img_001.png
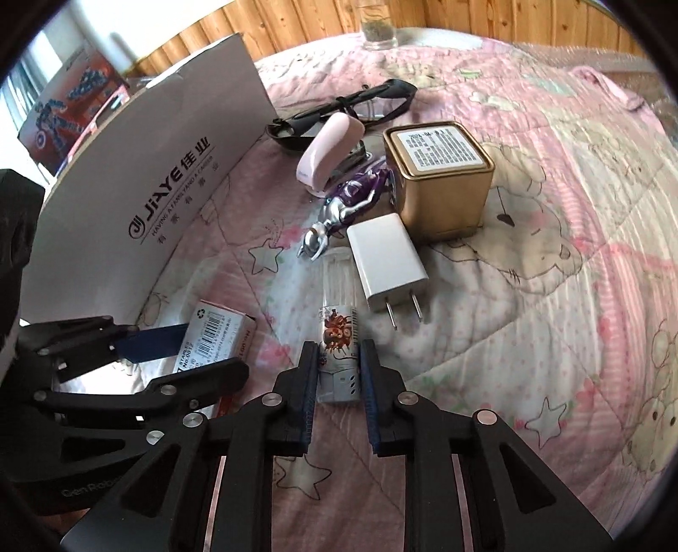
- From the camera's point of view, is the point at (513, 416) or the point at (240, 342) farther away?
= point at (240, 342)
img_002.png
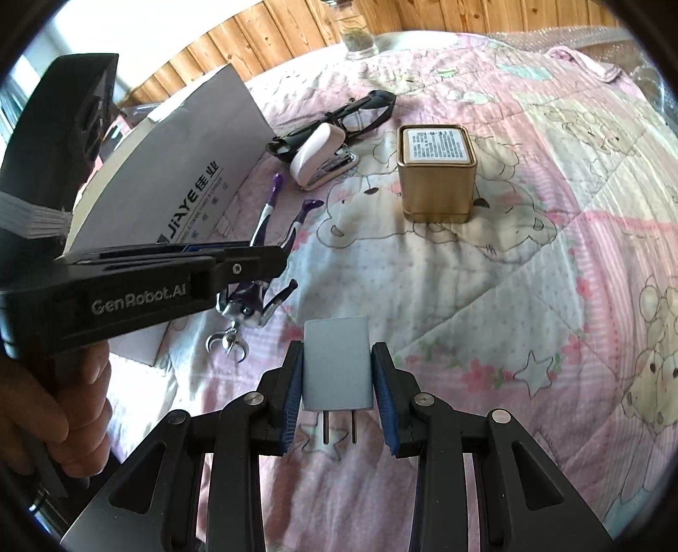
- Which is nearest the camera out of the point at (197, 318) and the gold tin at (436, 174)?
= gold tin at (436, 174)
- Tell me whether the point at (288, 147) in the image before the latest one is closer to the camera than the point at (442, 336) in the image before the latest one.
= nope
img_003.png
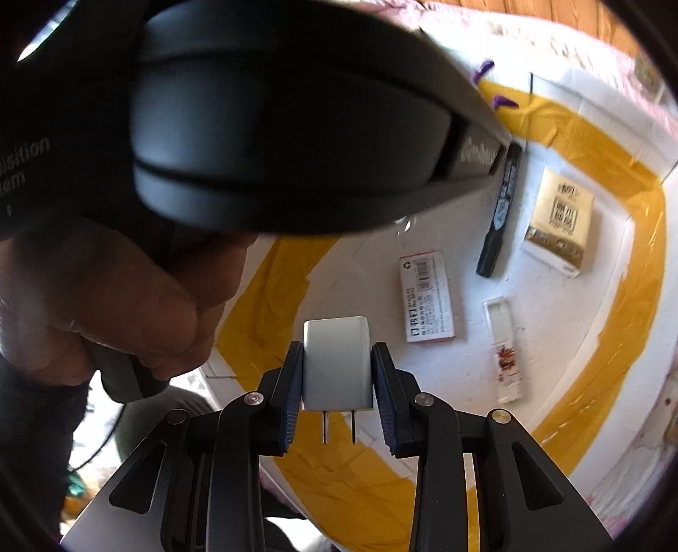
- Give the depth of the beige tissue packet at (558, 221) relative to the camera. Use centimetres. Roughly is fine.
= 13
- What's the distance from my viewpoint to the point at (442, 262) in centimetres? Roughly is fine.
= 19
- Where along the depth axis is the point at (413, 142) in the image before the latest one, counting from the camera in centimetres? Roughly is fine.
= 13
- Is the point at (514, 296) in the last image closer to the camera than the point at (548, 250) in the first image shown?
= nope
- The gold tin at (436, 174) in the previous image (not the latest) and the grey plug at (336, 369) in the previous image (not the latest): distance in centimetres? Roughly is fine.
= 11
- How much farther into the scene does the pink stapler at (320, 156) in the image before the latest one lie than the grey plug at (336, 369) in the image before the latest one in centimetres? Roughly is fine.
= 9
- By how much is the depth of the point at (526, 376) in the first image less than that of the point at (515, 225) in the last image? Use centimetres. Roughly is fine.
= 8
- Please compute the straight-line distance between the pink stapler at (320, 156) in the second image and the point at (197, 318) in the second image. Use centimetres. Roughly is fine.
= 16
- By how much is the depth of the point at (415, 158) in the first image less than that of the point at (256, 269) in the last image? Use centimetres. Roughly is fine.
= 7
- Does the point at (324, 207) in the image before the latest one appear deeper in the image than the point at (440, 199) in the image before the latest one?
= yep
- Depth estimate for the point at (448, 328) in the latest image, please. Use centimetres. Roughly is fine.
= 17
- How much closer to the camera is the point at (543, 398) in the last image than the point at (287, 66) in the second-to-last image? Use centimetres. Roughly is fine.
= 30
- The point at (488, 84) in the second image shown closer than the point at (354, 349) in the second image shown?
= nope
